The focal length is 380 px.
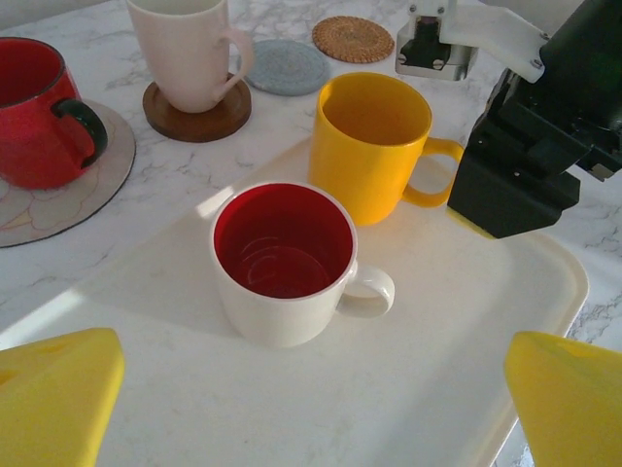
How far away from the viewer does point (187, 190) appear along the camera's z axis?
1.097ft

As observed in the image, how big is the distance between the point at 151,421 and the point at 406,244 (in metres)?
0.225

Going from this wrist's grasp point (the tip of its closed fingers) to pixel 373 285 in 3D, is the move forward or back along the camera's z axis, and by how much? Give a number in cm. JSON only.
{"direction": "forward", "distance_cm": 12.8}

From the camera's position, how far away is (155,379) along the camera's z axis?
9.54 inches

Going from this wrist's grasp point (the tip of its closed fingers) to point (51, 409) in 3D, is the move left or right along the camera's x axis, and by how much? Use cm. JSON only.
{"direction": "left", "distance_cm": 5.0}

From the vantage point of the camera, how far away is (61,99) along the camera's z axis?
10.54 inches

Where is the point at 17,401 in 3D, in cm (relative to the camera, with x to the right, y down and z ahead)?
(-5.0, 2.9, 6.4)

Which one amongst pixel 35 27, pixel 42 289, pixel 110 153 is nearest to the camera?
pixel 42 289

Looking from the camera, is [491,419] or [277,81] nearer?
[491,419]

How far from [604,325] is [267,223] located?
0.274 metres

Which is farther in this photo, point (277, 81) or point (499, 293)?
point (277, 81)

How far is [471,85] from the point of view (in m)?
0.467

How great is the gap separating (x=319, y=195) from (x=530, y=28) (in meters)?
0.139

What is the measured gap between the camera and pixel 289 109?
40.9cm

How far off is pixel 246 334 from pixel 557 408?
0.667ft

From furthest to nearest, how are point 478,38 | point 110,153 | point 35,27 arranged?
1. point 35,27
2. point 110,153
3. point 478,38

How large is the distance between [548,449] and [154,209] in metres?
0.308

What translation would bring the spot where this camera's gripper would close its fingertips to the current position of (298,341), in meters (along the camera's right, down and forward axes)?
(-0.008, 0.044, 0.159)

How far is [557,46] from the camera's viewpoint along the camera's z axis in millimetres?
171

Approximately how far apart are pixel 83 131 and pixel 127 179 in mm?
53

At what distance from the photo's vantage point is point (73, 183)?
32.5 centimetres

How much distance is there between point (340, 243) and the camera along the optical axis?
0.795 feet

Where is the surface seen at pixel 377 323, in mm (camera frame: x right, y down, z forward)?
(49, 67, 277)

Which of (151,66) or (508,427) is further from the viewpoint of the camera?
(151,66)

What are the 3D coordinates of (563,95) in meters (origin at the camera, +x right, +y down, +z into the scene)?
(0.117, -0.063, 0.174)

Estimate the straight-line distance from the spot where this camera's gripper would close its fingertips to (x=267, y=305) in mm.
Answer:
106

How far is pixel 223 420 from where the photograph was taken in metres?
0.233
